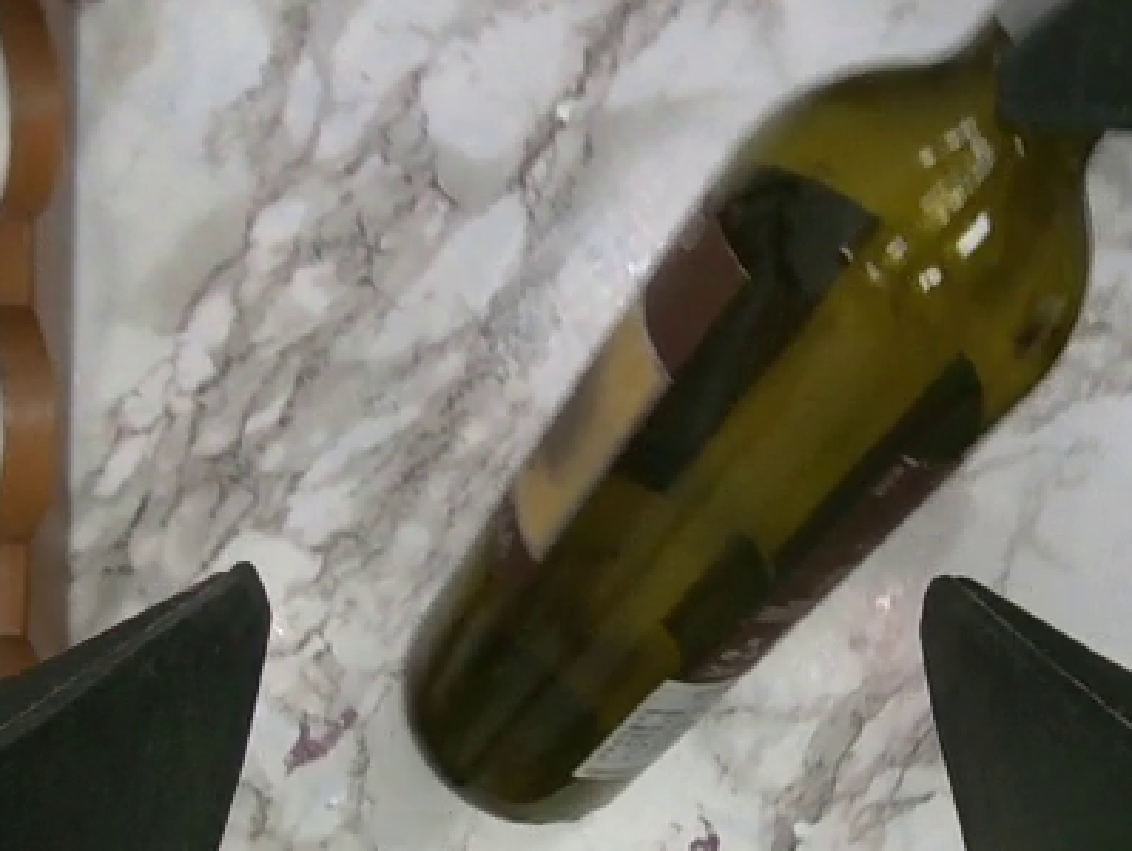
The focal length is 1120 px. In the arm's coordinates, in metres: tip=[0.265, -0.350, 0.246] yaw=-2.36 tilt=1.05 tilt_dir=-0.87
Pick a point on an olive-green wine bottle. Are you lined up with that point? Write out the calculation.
Olive-green wine bottle: at (871, 288)
Going straight down, the gripper lands at: (552, 620)
Gap right in the picture ≈ 0.049 m
Gap up in the picture ≈ 0.054 m
Picture right, in the arm's axes = (cos(yaw), sin(yaw)) = (cos(-2.36), sin(-2.36)) = (-0.710, -0.704)
Picture up, in the arm's axes = (-sin(yaw), cos(yaw)) = (0.704, -0.710)
Move = gap right × picture right + gap up × picture up = 0.049 × (-0.710, -0.704) + 0.054 × (0.704, -0.710) = (0.003, -0.073) m
Target = tip + move = (0.265, -0.350) + (0.003, -0.073) = (0.268, -0.423) m
Length of the move = √(0.003² + (-0.073)²) = 0.073 m
Lined up (within 0.02 m)? 0.073 ≥ 0.02, so no
